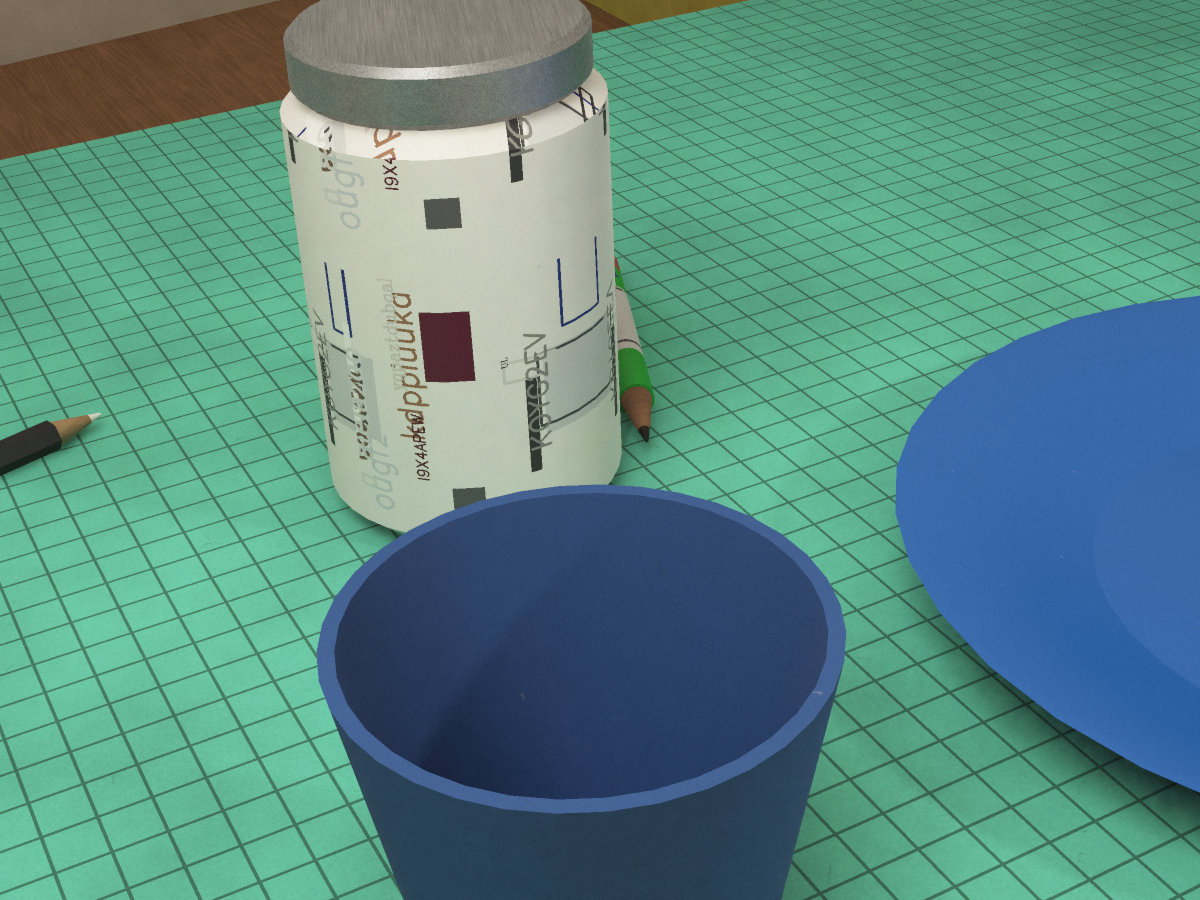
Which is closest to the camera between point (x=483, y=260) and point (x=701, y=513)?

point (x=701, y=513)

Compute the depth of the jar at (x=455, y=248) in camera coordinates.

41.1 centimetres

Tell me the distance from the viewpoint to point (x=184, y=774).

39.1 centimetres

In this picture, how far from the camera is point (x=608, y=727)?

35.3 centimetres

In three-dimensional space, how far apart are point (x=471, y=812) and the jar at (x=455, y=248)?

17.9 centimetres

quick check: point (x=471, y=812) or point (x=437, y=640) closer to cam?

point (x=471, y=812)

